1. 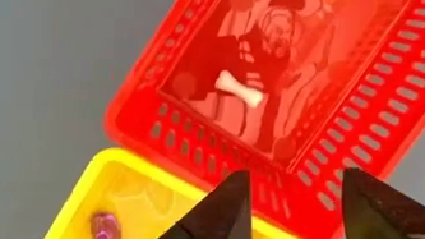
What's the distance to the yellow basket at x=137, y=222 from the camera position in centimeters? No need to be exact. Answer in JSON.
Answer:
{"value_cm": 23}
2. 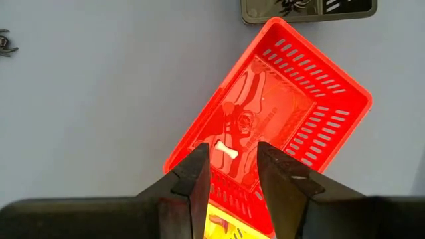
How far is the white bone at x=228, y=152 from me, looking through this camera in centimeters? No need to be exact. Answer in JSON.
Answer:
{"value_cm": 22}
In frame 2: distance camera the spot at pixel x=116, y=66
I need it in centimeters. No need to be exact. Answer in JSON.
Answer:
{"value_cm": 21}
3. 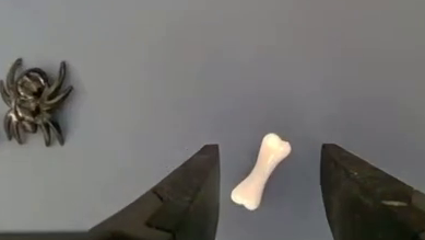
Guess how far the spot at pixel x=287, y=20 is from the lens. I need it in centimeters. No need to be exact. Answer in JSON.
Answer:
{"value_cm": 11}
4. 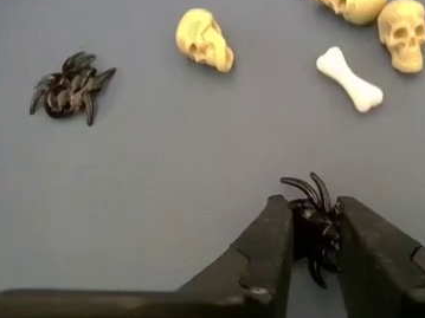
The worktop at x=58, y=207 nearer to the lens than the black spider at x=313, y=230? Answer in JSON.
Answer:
{"value": false}
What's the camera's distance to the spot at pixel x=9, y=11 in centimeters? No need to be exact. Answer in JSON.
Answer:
{"value_cm": 17}
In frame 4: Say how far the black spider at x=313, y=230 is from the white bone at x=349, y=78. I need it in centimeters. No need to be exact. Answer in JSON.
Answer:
{"value_cm": 5}
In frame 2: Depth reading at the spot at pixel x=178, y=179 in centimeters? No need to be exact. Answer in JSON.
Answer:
{"value_cm": 7}
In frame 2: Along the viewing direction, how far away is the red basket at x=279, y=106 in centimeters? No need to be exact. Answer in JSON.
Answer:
{"value_cm": 23}
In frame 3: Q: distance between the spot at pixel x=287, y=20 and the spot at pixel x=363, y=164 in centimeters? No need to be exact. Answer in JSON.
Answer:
{"value_cm": 5}
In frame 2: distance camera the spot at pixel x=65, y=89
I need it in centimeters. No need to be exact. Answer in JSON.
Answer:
{"value_cm": 21}
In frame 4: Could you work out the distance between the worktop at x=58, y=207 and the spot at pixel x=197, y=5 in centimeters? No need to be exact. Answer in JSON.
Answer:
{"value_cm": 9}
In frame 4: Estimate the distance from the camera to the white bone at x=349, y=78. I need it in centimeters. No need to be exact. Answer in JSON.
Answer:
{"value_cm": 12}
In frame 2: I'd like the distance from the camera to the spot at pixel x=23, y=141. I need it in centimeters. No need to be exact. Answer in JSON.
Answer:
{"value_cm": 21}
